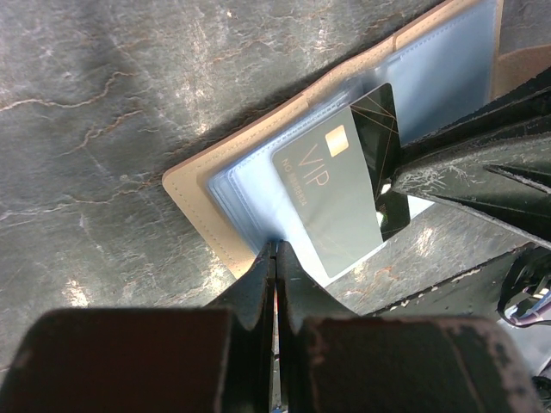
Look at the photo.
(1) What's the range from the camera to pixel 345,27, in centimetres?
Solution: 12.0 cm
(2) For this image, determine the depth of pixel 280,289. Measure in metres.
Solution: 0.095 m
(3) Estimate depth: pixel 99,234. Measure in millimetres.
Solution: 115 mm
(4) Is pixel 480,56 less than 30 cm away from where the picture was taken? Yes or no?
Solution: Yes
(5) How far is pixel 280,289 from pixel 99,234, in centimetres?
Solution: 6.7 cm
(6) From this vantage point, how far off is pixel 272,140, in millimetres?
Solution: 120 mm
